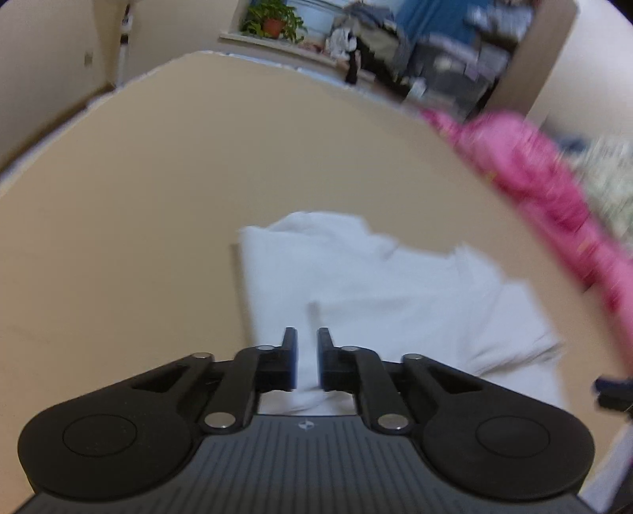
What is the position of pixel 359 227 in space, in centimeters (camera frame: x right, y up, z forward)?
(6.1, 4.7, 35.6)

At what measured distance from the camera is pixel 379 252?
1.139 feet

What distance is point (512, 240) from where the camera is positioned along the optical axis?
68.3 centimetres

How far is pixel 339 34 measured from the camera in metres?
1.517

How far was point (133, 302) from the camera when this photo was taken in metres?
0.226

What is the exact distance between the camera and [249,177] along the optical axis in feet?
1.347

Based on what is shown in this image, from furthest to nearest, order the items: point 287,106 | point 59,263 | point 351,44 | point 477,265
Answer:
point 351,44 → point 287,106 → point 477,265 → point 59,263

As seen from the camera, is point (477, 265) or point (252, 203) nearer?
point (252, 203)

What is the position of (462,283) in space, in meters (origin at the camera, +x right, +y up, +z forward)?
(0.231, -0.026, 0.405)

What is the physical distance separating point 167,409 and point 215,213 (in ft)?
0.989

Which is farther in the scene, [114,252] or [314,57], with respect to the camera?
[314,57]

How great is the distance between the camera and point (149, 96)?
0.525 meters

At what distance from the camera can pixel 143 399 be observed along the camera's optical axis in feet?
0.209

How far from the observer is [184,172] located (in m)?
0.370

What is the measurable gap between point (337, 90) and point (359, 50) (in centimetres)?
86.5

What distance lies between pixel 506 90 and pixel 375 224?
2.227 m

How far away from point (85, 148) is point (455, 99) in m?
2.302

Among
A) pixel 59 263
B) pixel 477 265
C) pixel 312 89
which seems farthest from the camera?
pixel 312 89

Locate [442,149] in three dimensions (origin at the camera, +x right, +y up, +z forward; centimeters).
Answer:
(53.7, 47.0, 103.5)

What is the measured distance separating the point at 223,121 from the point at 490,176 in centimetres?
103.9

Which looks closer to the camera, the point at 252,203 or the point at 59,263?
the point at 59,263

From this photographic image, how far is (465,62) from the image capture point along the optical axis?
5.014 feet

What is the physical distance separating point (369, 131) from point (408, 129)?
34.9 centimetres
